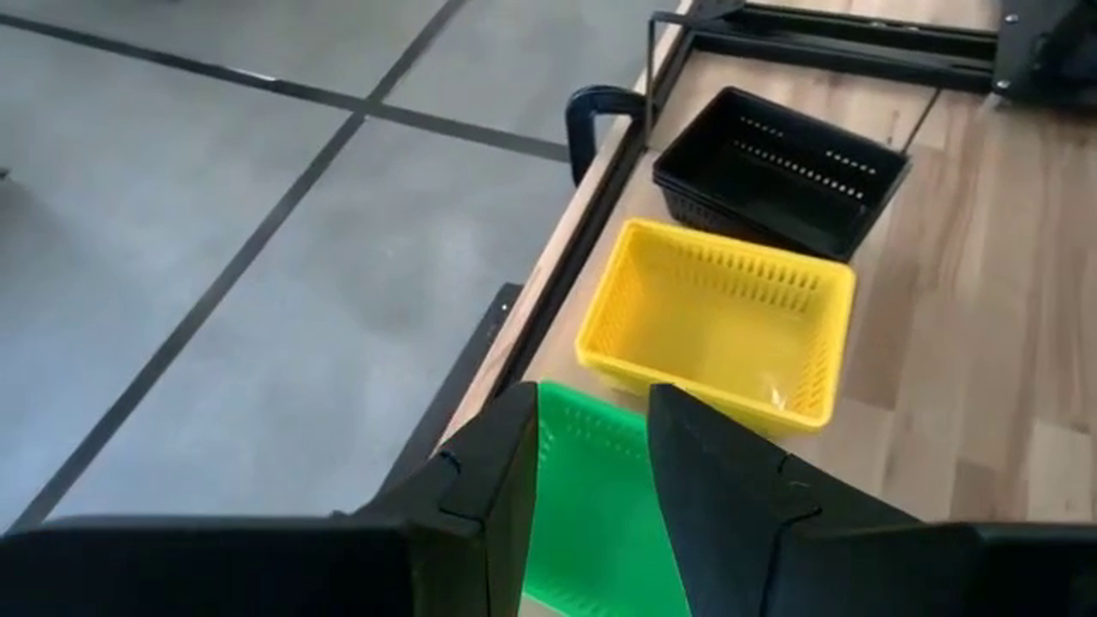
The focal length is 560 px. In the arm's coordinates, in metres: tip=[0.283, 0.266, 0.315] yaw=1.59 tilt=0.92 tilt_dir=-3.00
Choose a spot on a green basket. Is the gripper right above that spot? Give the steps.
Green basket: at (600, 566)
Where the gripper would land: (643, 581)
Offset right in the picture ≈ -0.026 m
Offset up in the picture ≈ 0.009 m
Picture right, in the arm's axes = (cos(yaw), sin(yaw)) = (cos(1.59), sin(1.59)) = (-0.019, 1.000)
Picture up, in the arm's axes = (-sin(yaw), cos(yaw)) = (-1.000, -0.019)
Move = offset right × picture right + offset up × picture up = -0.026 × (-0.019, 1.000) + 0.009 × (-1.000, -0.019) = (-0.009, -0.026) m
Target = tip + move = (0.283, 0.266) + (-0.009, -0.026) = (0.274, 0.240) m
Length of the move = √((-0.009)² + (-0.026)²) = 0.028 m
Lined up (within 0.02 m)? 0.028 ≥ 0.02, so no
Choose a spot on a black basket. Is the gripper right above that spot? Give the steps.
Black basket: at (772, 179)
Where the gripper would land: (643, 581)
Offset right in the picture ≈ 0.137 m
Offset up in the picture ≈ 0.311 m
Picture right, in the arm's axes = (cos(yaw), sin(yaw)) = (cos(1.59), sin(1.59)) = (-0.019, 1.000)
Picture up, in the arm's axes = (-sin(yaw), cos(yaw)) = (-1.000, -0.019)
Move = offset right × picture right + offset up × picture up = 0.137 × (-0.019, 1.000) + 0.311 × (-1.000, -0.019) = (-0.314, 0.131) m
Target = tip + move = (0.283, 0.266) + (-0.314, 0.131) = (-0.031, 0.397) m
Length of the move = √((-0.314)² + 0.131²) = 0.340 m
Lined up (within 0.02 m)? 0.340 ≥ 0.02, so no
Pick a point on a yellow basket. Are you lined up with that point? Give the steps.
Yellow basket: at (717, 319)
Where the gripper would land: (643, 581)
Offset right in the picture ≈ 0.070 m
Offset up in the picture ≈ 0.178 m
Picture right, in the arm's axes = (cos(yaw), sin(yaw)) = (cos(1.59), sin(1.59)) = (-0.019, 1.000)
Picture up, in the arm's axes = (-sin(yaw), cos(yaw)) = (-1.000, -0.019)
Move = offset right × picture right + offset up × picture up = 0.070 × (-0.019, 1.000) + 0.178 × (-1.000, -0.019) = (-0.179, 0.067) m
Target = tip + move = (0.283, 0.266) + (-0.179, 0.067) = (0.104, 0.333) m
Length of the move = √((-0.179)² + 0.067²) = 0.191 m
Lined up (within 0.02 m)? 0.191 ≥ 0.02, so no
